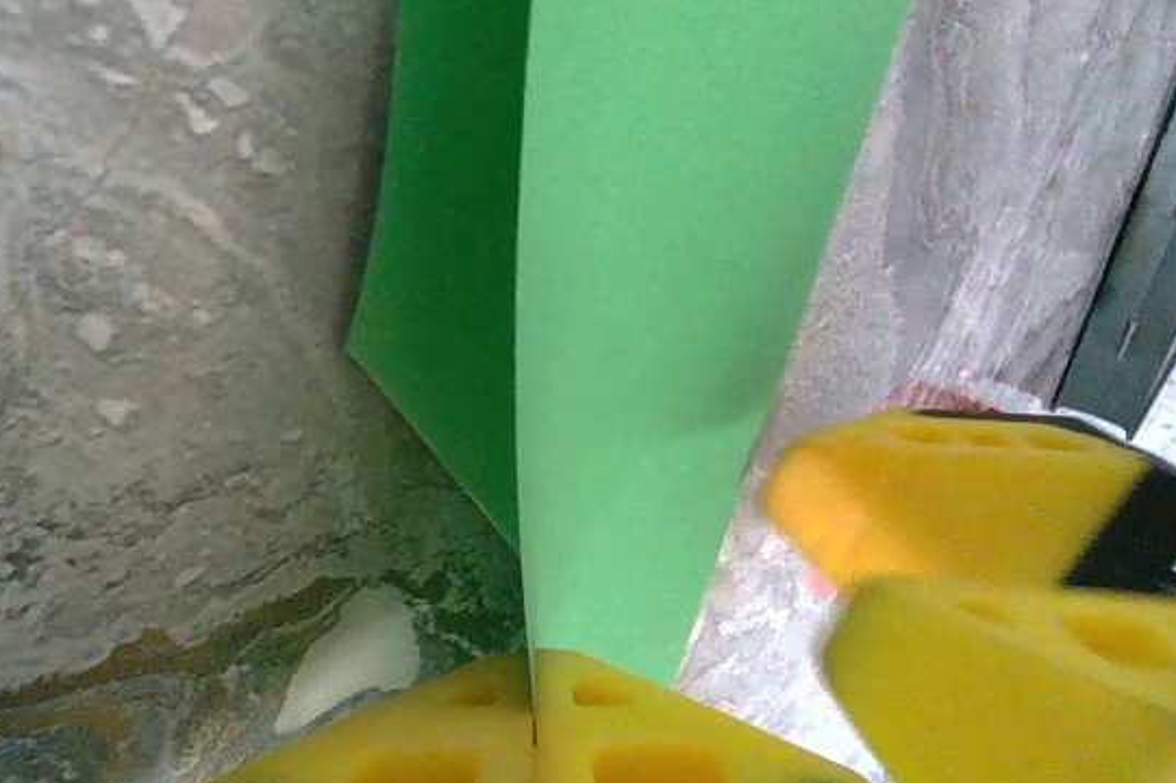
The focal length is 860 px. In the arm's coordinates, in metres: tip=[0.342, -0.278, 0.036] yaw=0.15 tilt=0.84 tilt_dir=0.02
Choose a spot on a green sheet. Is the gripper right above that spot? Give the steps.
Green sheet: pixel (716, 7)
Where the gripper would land: (411, 613)
Offset right in the image ≈ 0.049 m
Offset up in the image ≈ 0.063 m
Image right, in the arm's axes = (cos(yaw), sin(yaw)) = (cos(0.15), sin(0.15)) = (0.989, 0.149)
Image up, in the arm's axes = (-sin(yaw), cos(yaw)) = (-0.149, 0.989)
Move = offset right × image right + offset up × image up = 0.049 × (0.989, 0.149) + 0.063 × (-0.149, 0.989) = (0.039, 0.070) m
Goal = tip + move = (0.342, -0.278) + (0.039, 0.070) = (0.381, -0.208) m
Length of the move = √(0.039² + 0.070²) = 0.080 m
Lined up (within 0.02 m)? 0.080 ≥ 0.02, so no
